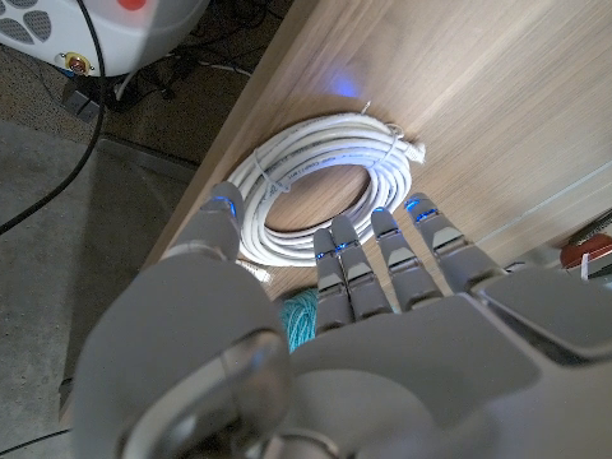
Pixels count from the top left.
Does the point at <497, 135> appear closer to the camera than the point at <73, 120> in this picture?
Yes.

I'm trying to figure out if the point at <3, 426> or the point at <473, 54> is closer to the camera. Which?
point at <473, 54>

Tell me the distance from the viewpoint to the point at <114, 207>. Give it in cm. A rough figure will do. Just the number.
98

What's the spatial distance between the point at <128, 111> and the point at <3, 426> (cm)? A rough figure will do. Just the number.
90

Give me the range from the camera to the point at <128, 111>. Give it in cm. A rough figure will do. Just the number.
103

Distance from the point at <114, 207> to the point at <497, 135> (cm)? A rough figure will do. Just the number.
111

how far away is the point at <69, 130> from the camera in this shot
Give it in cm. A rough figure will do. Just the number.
99

